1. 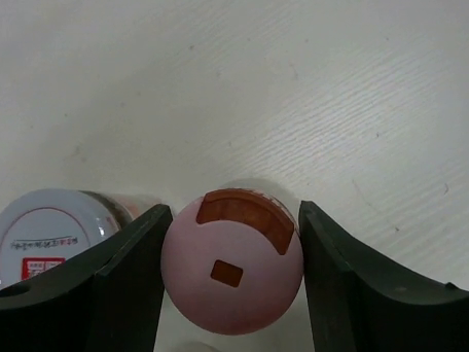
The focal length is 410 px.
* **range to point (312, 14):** 259 mm
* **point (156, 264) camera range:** 130 mm
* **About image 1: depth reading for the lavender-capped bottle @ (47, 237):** 175 mm
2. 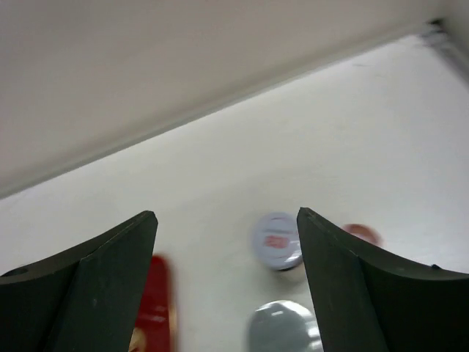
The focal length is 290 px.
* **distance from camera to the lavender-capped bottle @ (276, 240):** 301 mm
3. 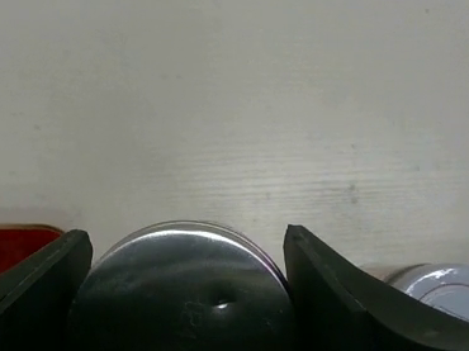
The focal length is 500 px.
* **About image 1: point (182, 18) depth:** 277 mm
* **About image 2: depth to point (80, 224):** 537 mm
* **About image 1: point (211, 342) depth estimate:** 252 mm
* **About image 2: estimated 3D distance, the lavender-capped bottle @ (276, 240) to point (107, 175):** 414 mm
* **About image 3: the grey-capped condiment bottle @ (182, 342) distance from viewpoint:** 104 mm
